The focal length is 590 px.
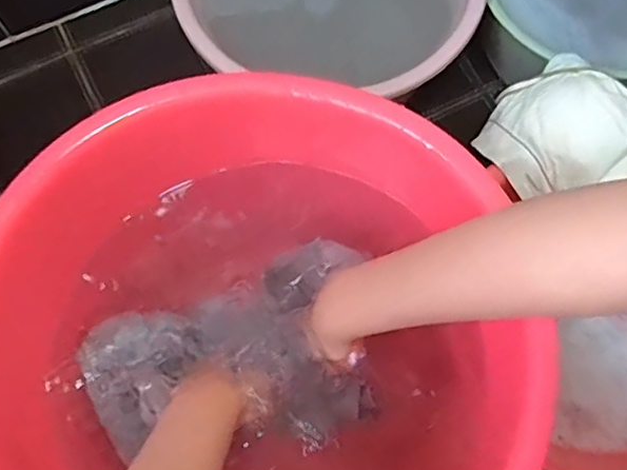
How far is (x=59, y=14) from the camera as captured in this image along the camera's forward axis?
0.821 m

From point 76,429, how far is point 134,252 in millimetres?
141

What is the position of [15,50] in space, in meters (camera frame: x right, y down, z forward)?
(-0.396, -0.243, 0.821)

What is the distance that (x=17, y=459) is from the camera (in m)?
0.361

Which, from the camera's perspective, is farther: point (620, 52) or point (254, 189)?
point (620, 52)

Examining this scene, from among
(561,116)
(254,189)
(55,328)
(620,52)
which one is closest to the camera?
(55,328)

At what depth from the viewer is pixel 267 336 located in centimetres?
41.4

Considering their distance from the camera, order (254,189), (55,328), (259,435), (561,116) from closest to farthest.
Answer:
(259,435)
(55,328)
(254,189)
(561,116)

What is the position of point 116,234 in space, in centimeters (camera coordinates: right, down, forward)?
(-15.2, 0.1, 46.4)

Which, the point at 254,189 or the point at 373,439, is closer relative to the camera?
the point at 373,439

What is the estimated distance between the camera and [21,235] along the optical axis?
410mm

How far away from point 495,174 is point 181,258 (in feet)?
1.072

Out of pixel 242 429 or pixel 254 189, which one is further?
pixel 254 189

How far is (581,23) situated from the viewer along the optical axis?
2.299 ft

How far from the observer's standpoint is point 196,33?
65.4cm

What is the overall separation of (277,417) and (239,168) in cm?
19.7

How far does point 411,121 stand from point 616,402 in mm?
417

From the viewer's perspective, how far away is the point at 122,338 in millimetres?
451

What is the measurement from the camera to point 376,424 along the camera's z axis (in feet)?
1.347

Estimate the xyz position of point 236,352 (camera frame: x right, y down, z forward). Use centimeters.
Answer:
(-5.4, 8.4, 41.4)

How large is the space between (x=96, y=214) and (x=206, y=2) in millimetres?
365

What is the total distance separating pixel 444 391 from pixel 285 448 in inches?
4.67

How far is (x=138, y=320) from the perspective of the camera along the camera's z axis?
1.501 ft
